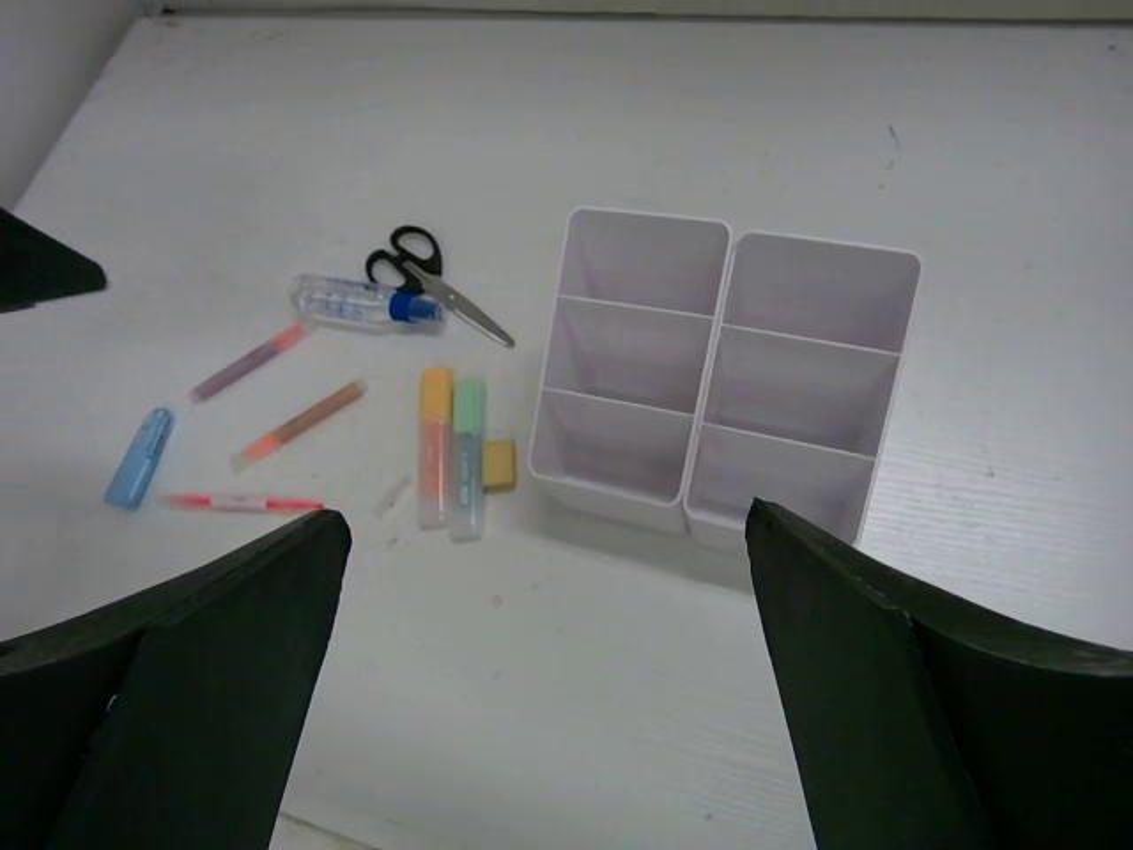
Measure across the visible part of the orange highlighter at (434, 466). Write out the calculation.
True span ≈ 11.7 cm
Edge pixels: (433, 528), (437, 369)
Span in pixels = sqrt((437 - 433)^2 + (528 - 369)^2) = 159 px
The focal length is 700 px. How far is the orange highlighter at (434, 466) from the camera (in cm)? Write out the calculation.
Distance = focal length * true span / span in pixels = 700 * 11.7 / 159 = 51.5 cm
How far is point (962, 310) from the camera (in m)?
0.48
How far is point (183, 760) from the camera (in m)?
0.09
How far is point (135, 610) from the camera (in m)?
0.09
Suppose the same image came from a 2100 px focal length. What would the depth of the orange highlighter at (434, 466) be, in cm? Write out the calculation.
Distance = focal length * true span / span in pixels = 2100 * 11.7 / 159 = 154.5 cm
